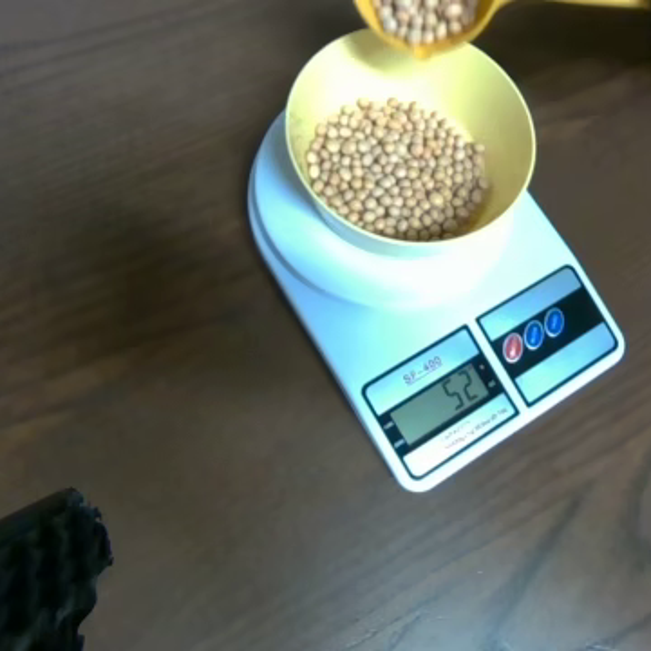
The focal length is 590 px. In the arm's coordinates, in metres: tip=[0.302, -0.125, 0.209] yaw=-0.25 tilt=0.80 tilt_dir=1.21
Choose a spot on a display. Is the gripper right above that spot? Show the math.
Display: pixel (458, 391)
Going straight down, the gripper lands at: (335, 530)
Offset right in the picture ≈ 0.061 m
Offset up in the picture ≈ 0.070 m
Picture right, in the arm's axes = (cos(yaw), sin(yaw)) = (cos(-0.25), sin(-0.25)) = (0.969, -0.247)
Picture up, in the arm's axes = (-sin(yaw), cos(yaw)) = (0.247, 0.969)
Move = offset right * picture right + offset up * picture up = 0.061 * (0.969, -0.247) + 0.070 * (0.247, 0.969) = (0.076, 0.053) m
Target = tip + move = (0.302, -0.125) + (0.076, 0.053) = (0.378, -0.072) m
Distance to move = sqrt(0.076^2 + 0.053^2) = 0.093 m
Lined up (within 0.02 m)? 0.093 >= 0.02, so no
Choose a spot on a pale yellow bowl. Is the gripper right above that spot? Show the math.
Pale yellow bowl: pixel (458, 84)
Going straight down, the gripper lands at: (335, 530)
Offset right in the picture ≈ 0.053 m
Offset up in the picture ≈ 0.222 m
Picture right, in the arm's axes = (cos(yaw), sin(yaw)) = (cos(-0.25), sin(-0.25)) = (0.969, -0.247)
Picture up, in the arm's axes = (-sin(yaw), cos(yaw)) = (0.247, 0.969)
Move = offset right * picture right + offset up * picture up = 0.053 * (0.969, -0.247) + 0.222 * (0.247, 0.969) = (0.106, 0.202) m
Target = tip + move = (0.302, -0.125) + (0.106, 0.202) = (0.408, 0.077) m
Distance to move = sqrt(0.106^2 + 0.202^2) = 0.228 m
Lined up (within 0.02 m)? 0.228 >= 0.02, so no
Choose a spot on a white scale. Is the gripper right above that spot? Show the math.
White scale: pixel (465, 335)
Going straight down, the gripper lands at: (335, 530)
Offset right in the picture ≈ 0.065 m
Offset up in the picture ≈ 0.099 m
Picture right, in the arm's axes = (cos(yaw), sin(yaw)) = (cos(-0.25), sin(-0.25)) = (0.969, -0.247)
Picture up, in the arm's axes = (-sin(yaw), cos(yaw)) = (0.247, 0.969)
Move = offset right * picture right + offset up * picture up = 0.065 * (0.969, -0.247) + 0.099 * (0.247, 0.969) = (0.087, 0.080) m
Target = tip + move = (0.302, -0.125) + (0.087, 0.080) = (0.389, -0.045) m
Distance to move = sqrt(0.087^2 + 0.080^2) = 0.118 m
Lined up (within 0.02 m)? 0.118 >= 0.02, so no
